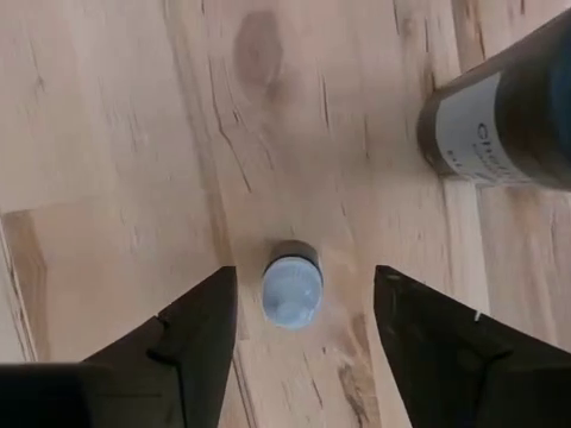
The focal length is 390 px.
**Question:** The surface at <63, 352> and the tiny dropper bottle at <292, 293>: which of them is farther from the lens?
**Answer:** surface at <63, 352>

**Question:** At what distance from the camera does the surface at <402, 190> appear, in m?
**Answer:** 0.136

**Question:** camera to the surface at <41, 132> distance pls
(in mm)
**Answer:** 142

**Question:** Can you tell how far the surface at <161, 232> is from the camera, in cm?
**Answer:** 14.3

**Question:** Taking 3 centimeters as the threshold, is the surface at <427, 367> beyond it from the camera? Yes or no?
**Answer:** Yes.

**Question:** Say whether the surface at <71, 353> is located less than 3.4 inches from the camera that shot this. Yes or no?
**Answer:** No.

